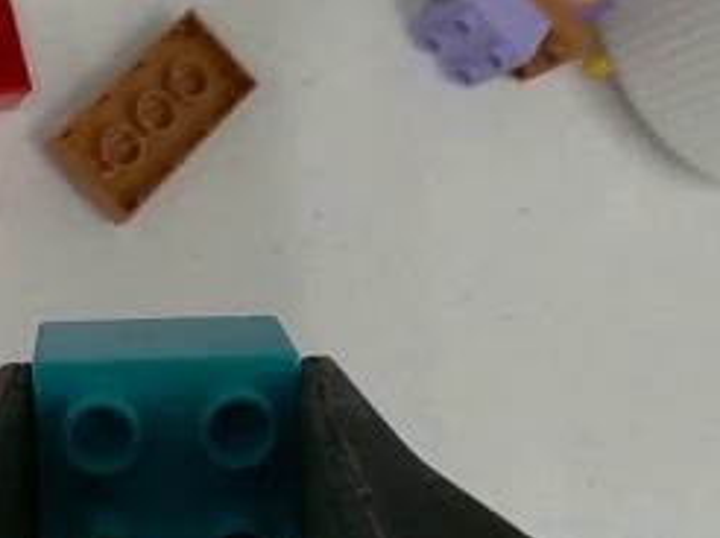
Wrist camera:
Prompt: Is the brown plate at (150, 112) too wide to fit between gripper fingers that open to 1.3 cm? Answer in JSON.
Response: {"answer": true}

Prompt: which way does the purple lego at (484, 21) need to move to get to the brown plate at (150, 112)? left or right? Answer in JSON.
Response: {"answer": "left"}

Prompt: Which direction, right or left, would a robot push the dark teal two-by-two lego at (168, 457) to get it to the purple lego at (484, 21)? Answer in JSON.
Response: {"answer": "right"}

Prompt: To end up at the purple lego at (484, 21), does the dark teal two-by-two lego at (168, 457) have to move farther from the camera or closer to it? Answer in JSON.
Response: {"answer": "farther"}

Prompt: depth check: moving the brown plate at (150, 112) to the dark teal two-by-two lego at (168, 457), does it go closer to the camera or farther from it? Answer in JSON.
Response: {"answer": "closer"}

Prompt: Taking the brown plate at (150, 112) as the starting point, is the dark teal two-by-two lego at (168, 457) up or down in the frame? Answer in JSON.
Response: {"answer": "down"}

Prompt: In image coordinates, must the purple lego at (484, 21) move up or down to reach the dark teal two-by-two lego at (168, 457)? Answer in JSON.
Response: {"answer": "down"}

